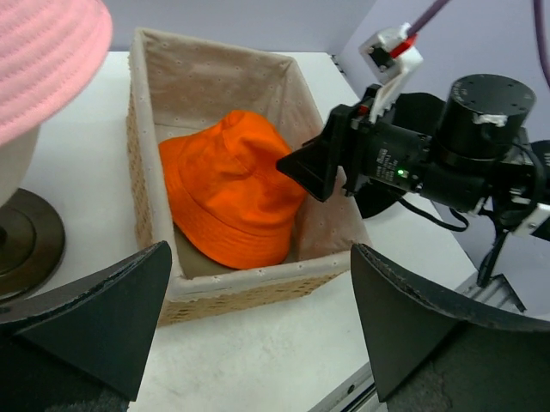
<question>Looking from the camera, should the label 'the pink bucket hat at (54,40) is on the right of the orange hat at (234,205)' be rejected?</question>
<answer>Yes.</answer>
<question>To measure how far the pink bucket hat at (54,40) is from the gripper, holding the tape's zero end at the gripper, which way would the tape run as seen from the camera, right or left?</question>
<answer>Left.</answer>
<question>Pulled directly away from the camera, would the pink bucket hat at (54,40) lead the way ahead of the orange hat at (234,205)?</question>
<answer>No.</answer>
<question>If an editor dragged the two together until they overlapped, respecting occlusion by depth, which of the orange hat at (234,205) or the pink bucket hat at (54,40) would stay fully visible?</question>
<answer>The pink bucket hat.</answer>
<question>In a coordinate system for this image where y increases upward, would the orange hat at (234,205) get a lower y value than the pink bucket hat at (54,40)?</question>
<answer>Yes.</answer>
